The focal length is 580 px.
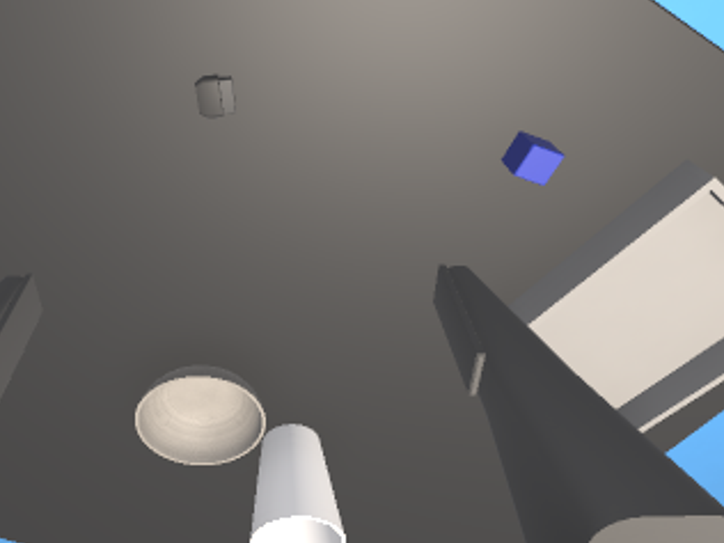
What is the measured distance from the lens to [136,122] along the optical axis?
1.316 feet

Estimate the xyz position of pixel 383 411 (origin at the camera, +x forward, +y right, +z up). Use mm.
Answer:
(630, 17, -139)

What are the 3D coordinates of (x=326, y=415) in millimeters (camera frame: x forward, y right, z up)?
(623, -41, -145)

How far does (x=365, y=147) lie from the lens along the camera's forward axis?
446mm

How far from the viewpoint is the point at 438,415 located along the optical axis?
646mm

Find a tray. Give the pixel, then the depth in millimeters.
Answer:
(674, 298), 587 millimeters

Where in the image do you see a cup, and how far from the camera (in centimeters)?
(294, 496), 55.0 centimeters

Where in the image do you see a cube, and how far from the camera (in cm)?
[532,159], 44.6 cm

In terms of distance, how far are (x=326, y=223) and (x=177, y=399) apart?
0.801ft

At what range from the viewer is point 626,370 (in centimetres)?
63.6

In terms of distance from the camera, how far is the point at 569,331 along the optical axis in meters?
0.593

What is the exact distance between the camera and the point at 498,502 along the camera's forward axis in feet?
2.463

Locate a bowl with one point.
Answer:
[200,415]

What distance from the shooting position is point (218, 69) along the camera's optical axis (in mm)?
389

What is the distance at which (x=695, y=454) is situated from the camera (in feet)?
8.028

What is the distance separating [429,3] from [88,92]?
0.249m

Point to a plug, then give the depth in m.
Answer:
[216, 95], 0.389 m
